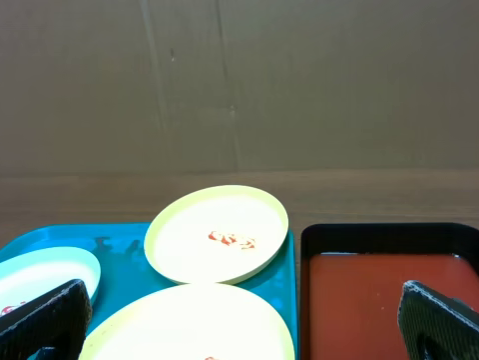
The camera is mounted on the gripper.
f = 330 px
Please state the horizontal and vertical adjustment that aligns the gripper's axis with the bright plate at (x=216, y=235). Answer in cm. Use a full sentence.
To center the bright plate at (x=216, y=235) on the tool axis, the gripper moves 4 cm to the left and 18 cm down.
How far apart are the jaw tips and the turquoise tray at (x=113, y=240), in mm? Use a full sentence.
The distance separating the turquoise tray at (x=113, y=240) from the fingertips is 425 mm.
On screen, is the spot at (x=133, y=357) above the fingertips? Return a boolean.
False.
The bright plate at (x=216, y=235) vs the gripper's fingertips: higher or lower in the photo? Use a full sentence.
The bright plate at (x=216, y=235) is higher in the photo.
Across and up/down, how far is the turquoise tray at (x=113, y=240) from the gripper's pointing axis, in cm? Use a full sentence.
Aligning the claw with the turquoise tray at (x=113, y=240) in the gripper's own frame takes 19 cm to the left and 21 cm down.
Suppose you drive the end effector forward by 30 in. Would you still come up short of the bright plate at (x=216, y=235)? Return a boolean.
False
